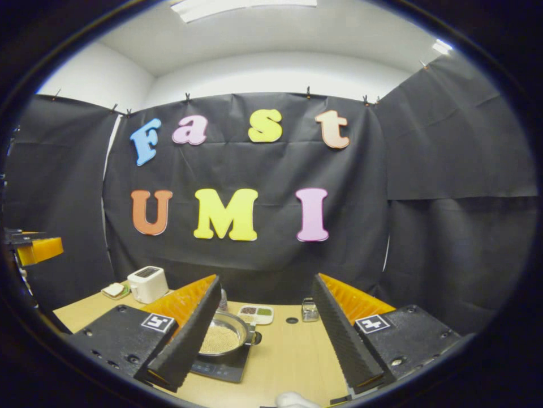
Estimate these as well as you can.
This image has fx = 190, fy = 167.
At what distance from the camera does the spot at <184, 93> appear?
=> roughly 99.2 cm
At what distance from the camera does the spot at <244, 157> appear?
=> roughly 88.8 cm
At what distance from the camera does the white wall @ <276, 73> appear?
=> roughly 102.9 cm
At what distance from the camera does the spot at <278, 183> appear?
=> roughly 86.7 cm
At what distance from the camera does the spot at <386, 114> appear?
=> roughly 81.6 cm
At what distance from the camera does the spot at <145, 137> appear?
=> roughly 87.1 cm
